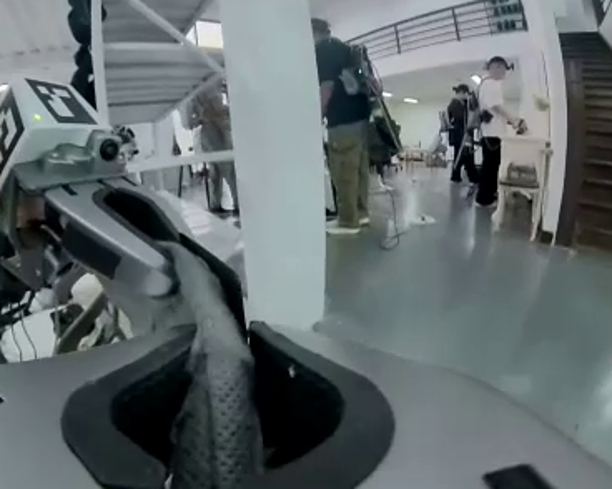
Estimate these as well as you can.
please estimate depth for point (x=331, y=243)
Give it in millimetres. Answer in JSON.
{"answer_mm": 1895}
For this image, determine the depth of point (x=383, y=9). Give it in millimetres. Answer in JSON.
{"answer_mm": 4692}
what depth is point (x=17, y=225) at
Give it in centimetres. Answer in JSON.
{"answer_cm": 9.2}
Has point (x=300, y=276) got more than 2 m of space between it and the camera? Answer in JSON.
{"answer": false}
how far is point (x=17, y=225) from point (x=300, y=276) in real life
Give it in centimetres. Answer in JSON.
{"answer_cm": 88.3}
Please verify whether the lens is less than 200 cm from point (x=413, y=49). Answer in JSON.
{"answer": false}
